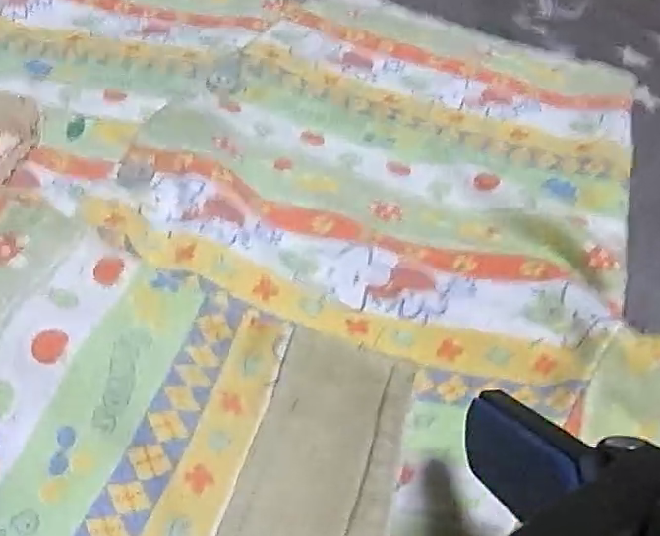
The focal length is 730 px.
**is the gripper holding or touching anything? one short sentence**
Nothing is visibly held, and I can't tell whether the part in view is touching the fabric below it.

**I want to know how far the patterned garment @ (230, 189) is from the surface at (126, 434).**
Roughly 0.104 metres

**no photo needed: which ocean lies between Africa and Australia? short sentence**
The Indian Ocean lies between Africa and Australia.

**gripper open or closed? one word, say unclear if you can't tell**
Unclear

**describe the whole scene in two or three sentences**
A colourful striped cloth item with dots, flowers and diamond patterns in green, yellow, orange and white is spread over a dark grey surface. A plain beige strip of fabric runs through its lower part. A dark blue and black gripper part comes in from the lower right corner.

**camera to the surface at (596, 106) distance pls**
Roughly 0.301 metres

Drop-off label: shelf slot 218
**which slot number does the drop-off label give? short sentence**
The label gives shelf slot 218.

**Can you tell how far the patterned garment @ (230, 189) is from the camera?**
Roughly 0.237 metres

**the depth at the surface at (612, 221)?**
Roughly 0.248 metres

